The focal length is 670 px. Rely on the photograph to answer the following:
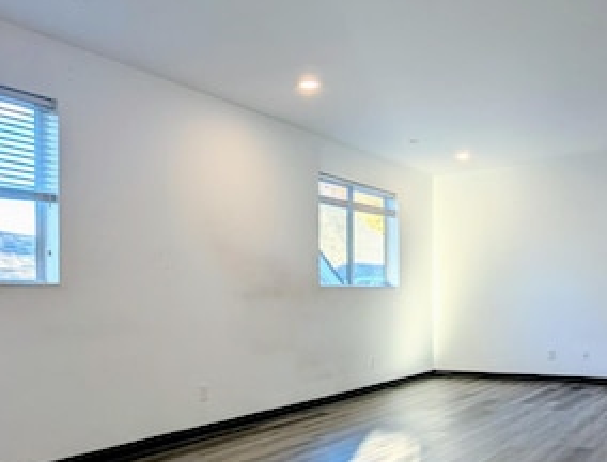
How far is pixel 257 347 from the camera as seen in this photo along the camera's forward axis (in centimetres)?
574

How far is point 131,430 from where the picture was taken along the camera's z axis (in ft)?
14.9

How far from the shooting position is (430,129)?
673 centimetres

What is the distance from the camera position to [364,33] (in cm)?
432

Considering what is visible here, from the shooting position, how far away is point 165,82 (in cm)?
509

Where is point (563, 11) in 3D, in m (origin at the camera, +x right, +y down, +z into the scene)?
(1.50, -1.25, 4.04)

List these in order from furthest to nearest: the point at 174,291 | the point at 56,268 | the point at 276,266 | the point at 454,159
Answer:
the point at 454,159, the point at 276,266, the point at 174,291, the point at 56,268

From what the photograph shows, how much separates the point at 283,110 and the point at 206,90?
84 cm

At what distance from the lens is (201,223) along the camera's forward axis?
5299 mm

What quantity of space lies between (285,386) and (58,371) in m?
2.44

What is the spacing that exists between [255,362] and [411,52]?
9.20 feet

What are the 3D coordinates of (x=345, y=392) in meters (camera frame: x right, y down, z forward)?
(0.43, 1.71, 6.90)

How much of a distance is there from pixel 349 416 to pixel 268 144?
2.56 m

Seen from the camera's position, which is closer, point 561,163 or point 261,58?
point 261,58

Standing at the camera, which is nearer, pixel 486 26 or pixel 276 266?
pixel 486 26

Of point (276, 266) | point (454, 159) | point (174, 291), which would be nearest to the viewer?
point (174, 291)

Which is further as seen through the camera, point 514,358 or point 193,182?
point 514,358

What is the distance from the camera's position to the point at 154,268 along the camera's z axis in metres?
4.85

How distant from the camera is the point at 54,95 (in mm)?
4278

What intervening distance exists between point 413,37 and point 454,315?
518 centimetres

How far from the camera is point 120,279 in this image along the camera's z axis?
4.58 meters

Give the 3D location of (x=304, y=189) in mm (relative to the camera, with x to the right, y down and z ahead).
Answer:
(6, -382, 6562)

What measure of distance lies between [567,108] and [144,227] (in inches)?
150
